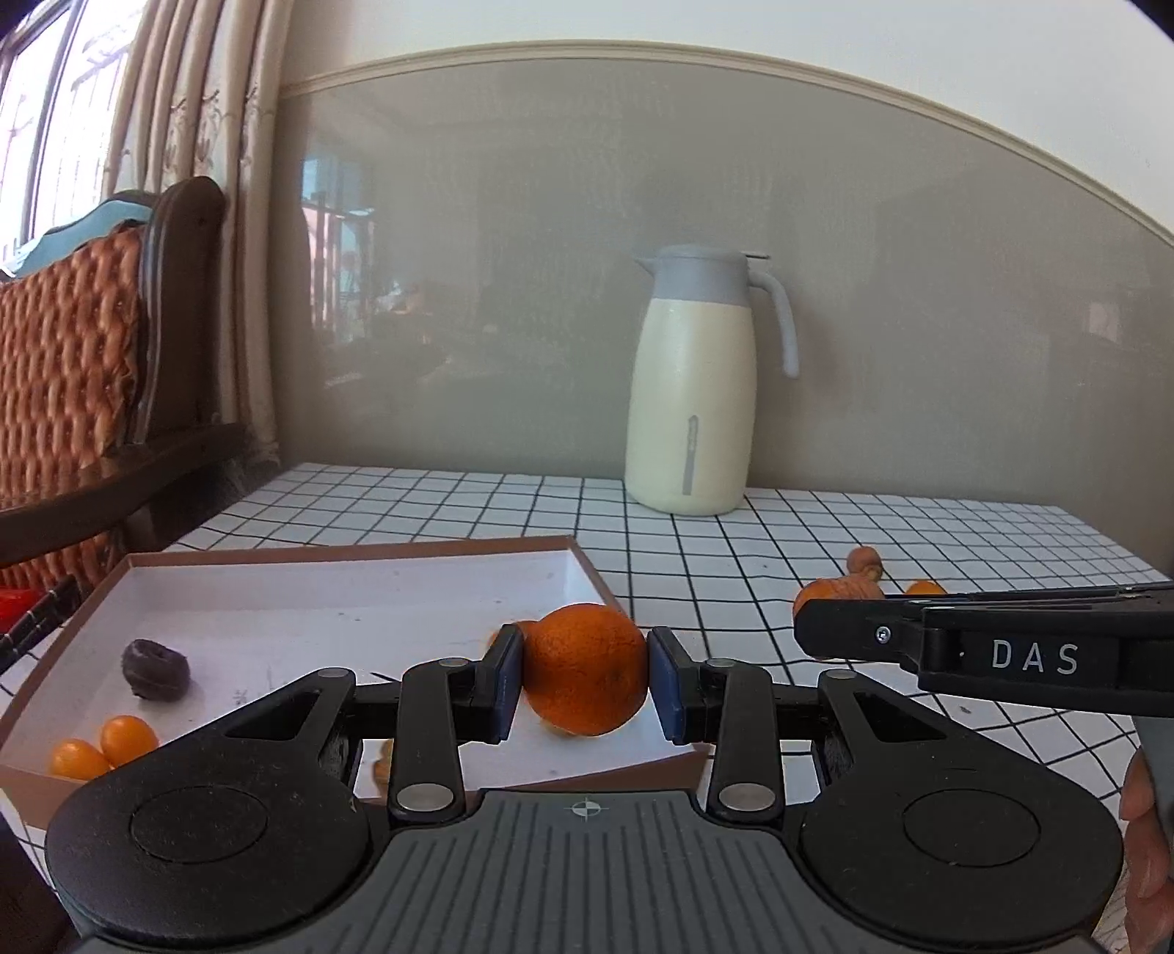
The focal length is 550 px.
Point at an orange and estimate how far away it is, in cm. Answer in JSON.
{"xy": [585, 660], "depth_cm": 13.3}
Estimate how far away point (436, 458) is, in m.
0.69
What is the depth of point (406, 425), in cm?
68.1
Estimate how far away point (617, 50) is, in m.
0.51
